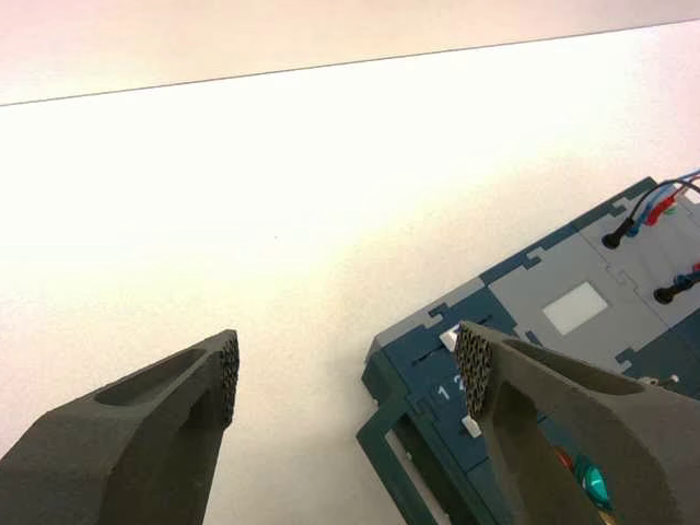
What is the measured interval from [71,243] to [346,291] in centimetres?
26.1

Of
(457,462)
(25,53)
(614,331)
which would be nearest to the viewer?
(457,462)

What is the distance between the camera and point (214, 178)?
0.477 meters

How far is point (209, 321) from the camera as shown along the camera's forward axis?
1.327 feet

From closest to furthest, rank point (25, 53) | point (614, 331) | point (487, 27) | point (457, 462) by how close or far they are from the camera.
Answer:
1. point (457, 462)
2. point (614, 331)
3. point (25, 53)
4. point (487, 27)

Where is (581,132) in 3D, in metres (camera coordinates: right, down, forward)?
(0.260, -0.147, 0.552)

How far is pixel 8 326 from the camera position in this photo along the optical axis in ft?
1.268

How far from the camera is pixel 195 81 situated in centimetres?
53.2

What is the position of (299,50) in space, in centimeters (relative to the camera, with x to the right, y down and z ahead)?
(-5.8, -24.0, 53.3)

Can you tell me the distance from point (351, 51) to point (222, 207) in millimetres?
249

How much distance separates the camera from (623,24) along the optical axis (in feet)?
2.113

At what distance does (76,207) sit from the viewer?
0.444m

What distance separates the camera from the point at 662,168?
53.2 centimetres

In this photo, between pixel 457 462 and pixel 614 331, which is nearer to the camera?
pixel 457 462

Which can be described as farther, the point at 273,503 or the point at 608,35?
the point at 608,35

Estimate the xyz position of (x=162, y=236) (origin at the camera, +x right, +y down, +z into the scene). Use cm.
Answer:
(-17.9, -2.4, 44.0)

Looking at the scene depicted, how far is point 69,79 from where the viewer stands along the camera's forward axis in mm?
486

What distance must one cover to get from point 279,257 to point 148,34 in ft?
0.879

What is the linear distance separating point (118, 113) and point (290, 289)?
283 mm

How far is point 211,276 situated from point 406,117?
28.0 cm

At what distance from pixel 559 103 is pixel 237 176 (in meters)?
0.384

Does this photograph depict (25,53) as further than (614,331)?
Yes

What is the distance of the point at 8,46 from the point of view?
440 millimetres
